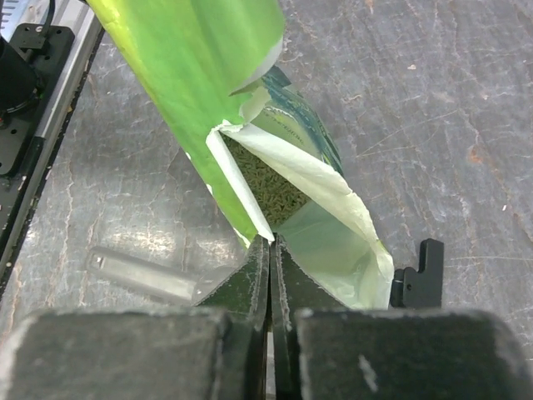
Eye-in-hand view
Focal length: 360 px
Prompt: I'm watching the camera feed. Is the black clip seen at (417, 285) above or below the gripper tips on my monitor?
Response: Below.

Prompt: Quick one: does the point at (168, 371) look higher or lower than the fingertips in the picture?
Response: Lower.

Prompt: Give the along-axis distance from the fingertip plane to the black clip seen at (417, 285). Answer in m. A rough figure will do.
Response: ~0.06 meters.

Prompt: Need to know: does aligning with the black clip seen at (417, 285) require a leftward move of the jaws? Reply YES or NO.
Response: NO.

